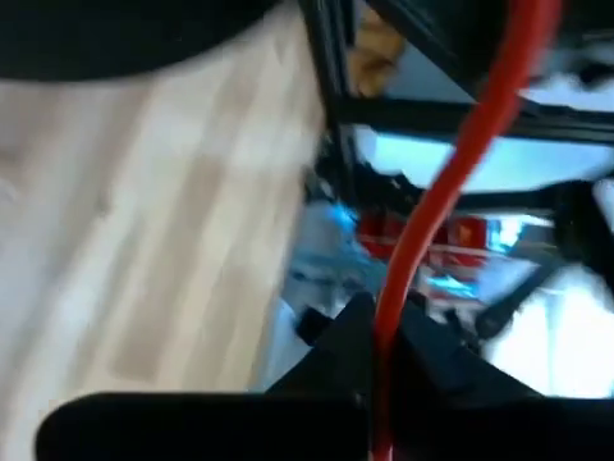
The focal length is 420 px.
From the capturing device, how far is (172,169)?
239mm

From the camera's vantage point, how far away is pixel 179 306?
26.7 cm

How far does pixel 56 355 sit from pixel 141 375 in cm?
6.7

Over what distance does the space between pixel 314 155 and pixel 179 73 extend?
302mm

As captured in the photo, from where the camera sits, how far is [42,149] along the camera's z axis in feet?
0.518

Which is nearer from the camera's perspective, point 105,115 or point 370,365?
point 370,365

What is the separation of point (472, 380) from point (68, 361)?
0.604 ft

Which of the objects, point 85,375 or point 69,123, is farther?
point 85,375

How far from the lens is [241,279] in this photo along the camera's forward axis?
35.8cm

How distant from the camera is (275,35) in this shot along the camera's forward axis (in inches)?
13.90

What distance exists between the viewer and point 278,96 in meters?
0.376

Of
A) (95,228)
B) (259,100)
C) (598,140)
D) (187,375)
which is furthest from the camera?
(598,140)

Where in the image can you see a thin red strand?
(427, 206)

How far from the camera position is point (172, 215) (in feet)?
0.804

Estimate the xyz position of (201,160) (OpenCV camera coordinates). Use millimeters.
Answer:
(-67, -44, 268)

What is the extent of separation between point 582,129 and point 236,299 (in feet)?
1.427

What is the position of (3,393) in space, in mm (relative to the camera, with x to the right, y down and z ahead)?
(-112, 60, 157)

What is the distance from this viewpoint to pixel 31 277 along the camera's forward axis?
16.1cm
